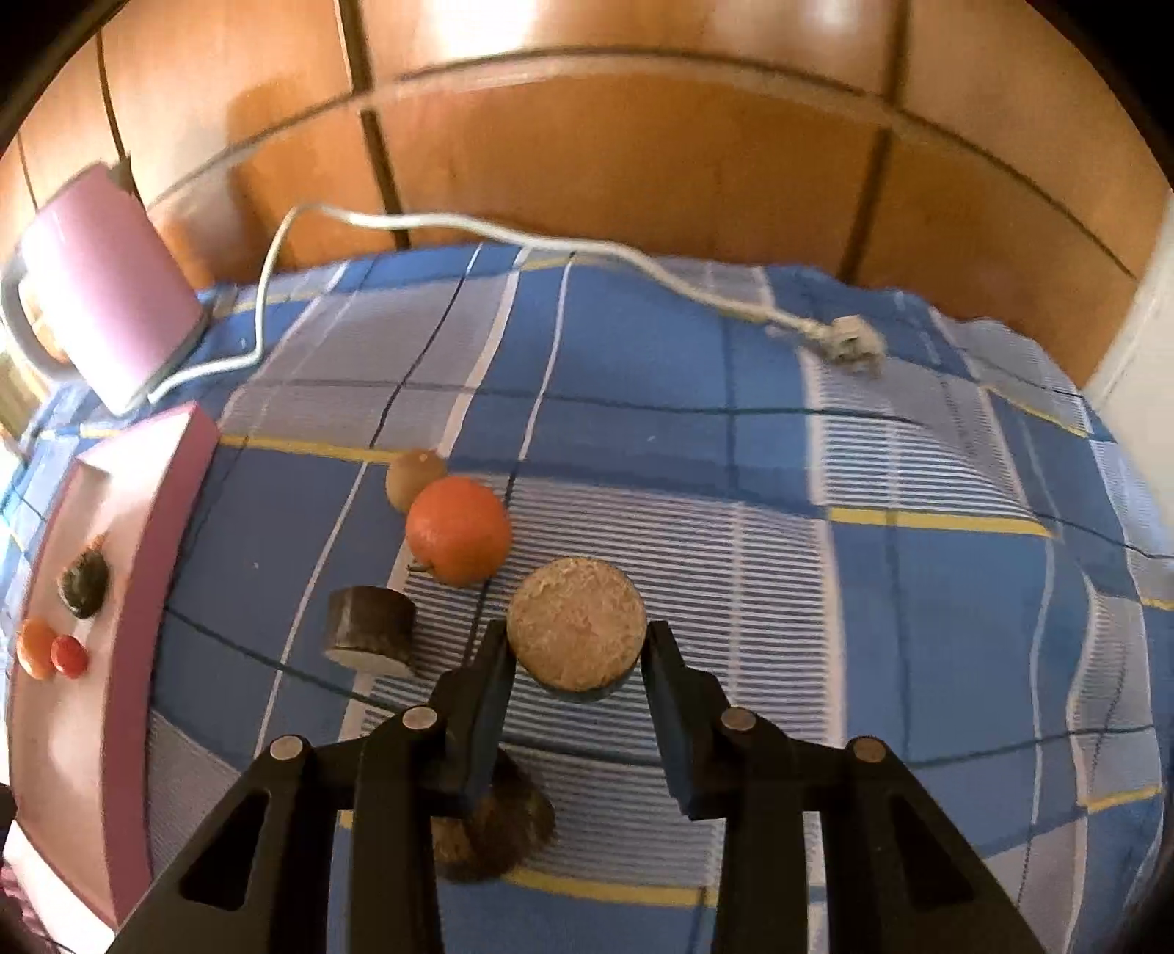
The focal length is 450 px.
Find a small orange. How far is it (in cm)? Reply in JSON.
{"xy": [458, 528], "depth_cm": 14.2}
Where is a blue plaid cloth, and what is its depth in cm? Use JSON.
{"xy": [927, 555], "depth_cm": 15.1}
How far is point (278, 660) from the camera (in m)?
0.143
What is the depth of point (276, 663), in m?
0.142
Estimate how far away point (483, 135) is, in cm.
23.7
